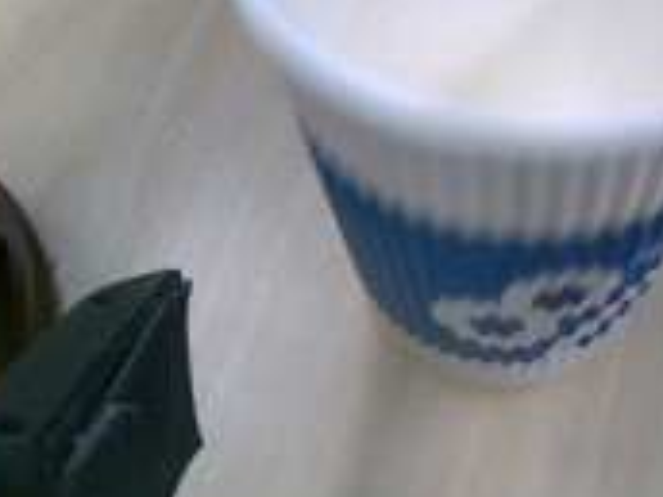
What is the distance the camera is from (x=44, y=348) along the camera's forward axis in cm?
8.2

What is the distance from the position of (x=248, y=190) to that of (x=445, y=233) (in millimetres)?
88

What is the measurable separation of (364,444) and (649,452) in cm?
5.9

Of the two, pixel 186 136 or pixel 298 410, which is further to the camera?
pixel 186 136

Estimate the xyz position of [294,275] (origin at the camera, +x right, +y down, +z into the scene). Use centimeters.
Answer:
(-0.8, 0.6, 18.6)

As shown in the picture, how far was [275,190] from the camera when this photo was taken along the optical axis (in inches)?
7.68

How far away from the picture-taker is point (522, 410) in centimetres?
17.2

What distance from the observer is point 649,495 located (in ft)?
0.536

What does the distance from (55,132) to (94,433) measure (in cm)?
14.2

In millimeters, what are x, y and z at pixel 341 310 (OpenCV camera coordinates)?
(2, 13, 182)

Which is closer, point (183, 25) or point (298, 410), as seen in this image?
point (298, 410)

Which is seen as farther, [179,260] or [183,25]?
[183,25]

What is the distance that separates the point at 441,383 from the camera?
0.175 metres

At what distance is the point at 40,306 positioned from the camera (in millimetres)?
177

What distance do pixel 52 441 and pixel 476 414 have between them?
0.117 metres

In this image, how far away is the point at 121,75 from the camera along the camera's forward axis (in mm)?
210

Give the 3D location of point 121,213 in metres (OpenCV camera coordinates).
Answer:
(-0.047, -0.008, 0.193)

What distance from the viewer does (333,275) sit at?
0.609 ft

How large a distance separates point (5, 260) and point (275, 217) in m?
0.057

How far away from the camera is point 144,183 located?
7.74 inches
